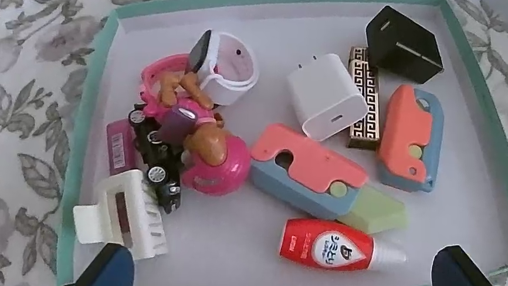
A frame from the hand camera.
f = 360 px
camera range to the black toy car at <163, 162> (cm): 21
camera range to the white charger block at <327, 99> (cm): 22
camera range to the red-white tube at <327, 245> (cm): 19
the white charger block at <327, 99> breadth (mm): 41
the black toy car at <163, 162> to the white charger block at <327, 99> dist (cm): 11
